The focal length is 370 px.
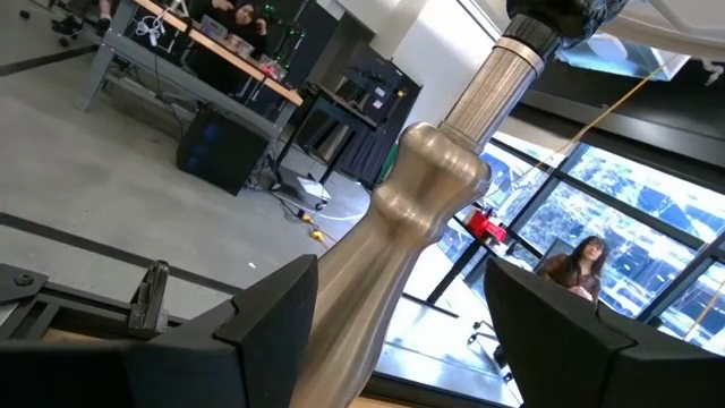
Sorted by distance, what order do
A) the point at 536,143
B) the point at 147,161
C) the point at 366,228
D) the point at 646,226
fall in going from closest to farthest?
1. the point at 366,228
2. the point at 147,161
3. the point at 646,226
4. the point at 536,143

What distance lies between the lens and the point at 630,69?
10.018ft

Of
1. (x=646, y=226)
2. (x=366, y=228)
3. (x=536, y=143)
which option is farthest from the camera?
(x=536, y=143)

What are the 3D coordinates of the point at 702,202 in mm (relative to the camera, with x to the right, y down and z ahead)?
(2723, -43, 2931)

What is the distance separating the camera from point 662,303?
9.192 feet

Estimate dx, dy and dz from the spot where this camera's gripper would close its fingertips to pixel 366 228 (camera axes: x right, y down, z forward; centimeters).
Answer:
(-1.0, -1.1, 3.7)

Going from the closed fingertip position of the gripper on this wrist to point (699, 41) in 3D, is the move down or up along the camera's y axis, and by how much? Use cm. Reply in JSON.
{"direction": "up", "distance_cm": 9.7}

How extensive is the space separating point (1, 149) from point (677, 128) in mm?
4412

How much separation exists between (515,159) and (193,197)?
11.417 feet

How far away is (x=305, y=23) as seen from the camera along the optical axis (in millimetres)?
2895

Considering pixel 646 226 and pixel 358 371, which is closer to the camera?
pixel 358 371

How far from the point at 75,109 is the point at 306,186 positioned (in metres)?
1.748

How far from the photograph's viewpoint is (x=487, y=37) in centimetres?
459.5

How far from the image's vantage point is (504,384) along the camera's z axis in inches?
106.22

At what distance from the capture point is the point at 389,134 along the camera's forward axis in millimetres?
4554

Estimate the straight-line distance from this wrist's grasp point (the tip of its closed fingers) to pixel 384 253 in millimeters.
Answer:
33

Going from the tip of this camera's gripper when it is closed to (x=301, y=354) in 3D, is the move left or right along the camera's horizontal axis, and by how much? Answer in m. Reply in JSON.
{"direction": "left", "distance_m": 0.026}

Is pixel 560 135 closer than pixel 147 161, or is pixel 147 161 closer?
pixel 147 161

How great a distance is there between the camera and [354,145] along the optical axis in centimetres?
360.1

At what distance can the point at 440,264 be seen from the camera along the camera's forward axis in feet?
11.790

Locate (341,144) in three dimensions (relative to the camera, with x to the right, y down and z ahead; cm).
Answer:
(-23.1, -60.1, 350.2)

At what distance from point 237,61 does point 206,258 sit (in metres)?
1.416

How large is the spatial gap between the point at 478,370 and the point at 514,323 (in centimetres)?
290.4

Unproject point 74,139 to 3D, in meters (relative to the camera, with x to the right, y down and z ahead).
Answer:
(-1.613, -0.374, 2.006)

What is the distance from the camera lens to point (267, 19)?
2753 millimetres

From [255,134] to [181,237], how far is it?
3.109ft
